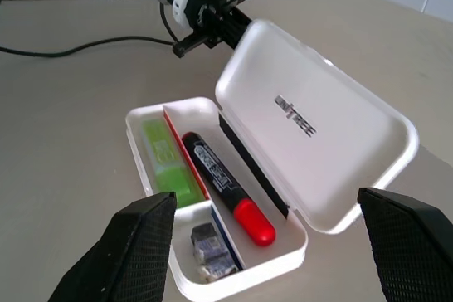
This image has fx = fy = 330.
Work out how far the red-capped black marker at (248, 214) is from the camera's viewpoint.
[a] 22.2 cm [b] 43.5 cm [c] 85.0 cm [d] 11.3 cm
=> a
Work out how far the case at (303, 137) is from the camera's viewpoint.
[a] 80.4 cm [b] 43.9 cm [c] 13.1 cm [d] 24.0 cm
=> d
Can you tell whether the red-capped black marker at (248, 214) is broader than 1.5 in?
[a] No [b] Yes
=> a
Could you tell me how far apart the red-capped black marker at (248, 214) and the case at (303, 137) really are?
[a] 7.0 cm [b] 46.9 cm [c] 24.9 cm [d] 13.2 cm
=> a
